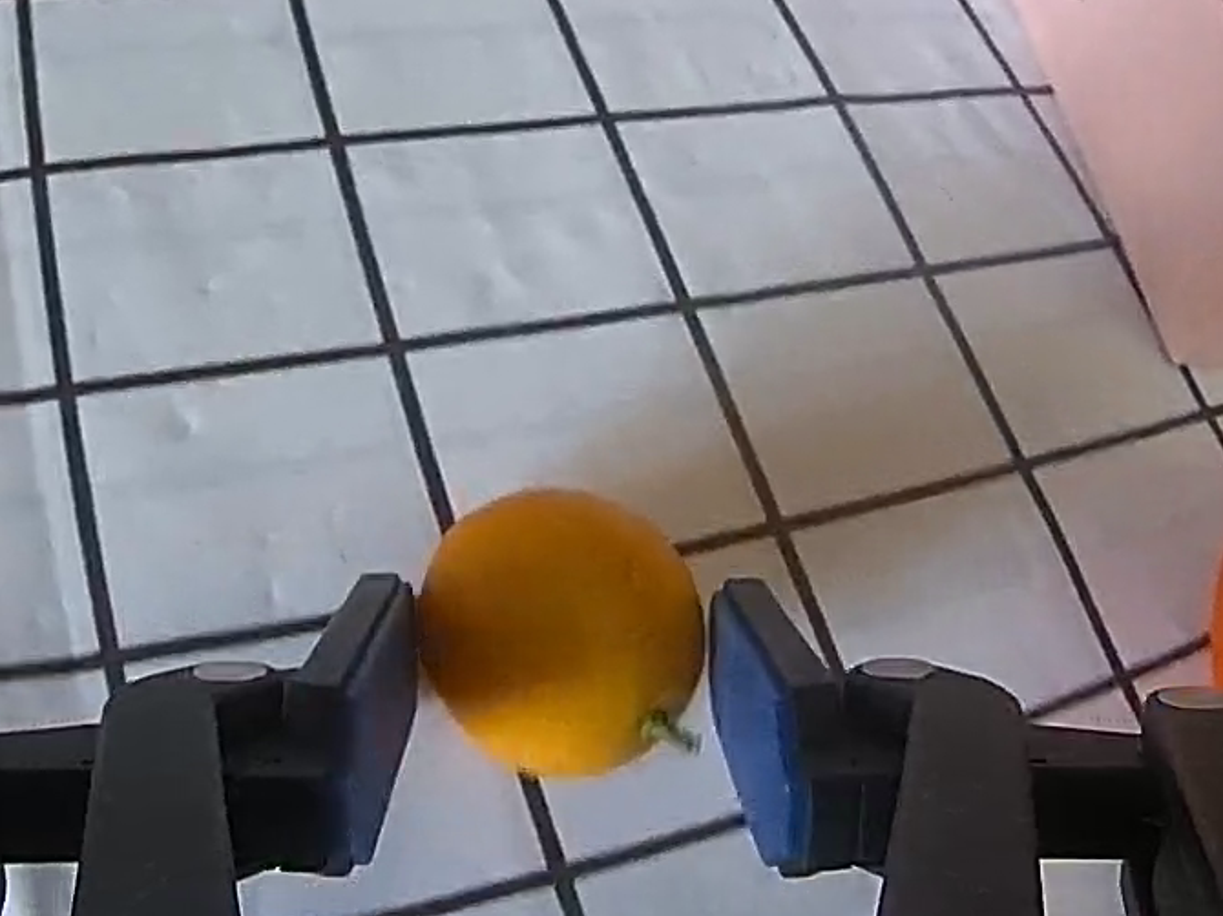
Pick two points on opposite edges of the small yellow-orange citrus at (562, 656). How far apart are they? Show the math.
Actual size ≈ 3.2 cm
Opposite edges: (562, 489), (562, 780)
Apparent size = 780 - 489 = 291 px
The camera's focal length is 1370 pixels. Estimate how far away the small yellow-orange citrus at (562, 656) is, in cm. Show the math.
Depth = focal length * actual size / apparent size = 1370 * 3.2 / 291 = 15.1 cm
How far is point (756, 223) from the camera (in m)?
0.230
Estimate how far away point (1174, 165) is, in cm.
23.7
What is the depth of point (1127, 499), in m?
0.216
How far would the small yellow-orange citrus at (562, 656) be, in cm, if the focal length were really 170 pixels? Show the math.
Depth = focal length * actual size / apparent size = 170 * 3.2 / 291 = 1.9 cm
